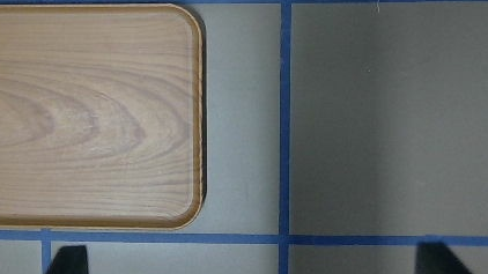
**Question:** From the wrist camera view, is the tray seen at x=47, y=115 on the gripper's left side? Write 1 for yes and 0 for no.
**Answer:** 1

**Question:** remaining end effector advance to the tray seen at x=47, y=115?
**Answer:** About 0.373 meters along the axis.

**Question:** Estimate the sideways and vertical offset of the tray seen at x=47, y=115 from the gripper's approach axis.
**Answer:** Move 0.171 meters to the left and 0.033 meters down.

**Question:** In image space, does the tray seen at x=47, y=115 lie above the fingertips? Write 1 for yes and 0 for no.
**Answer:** 1.

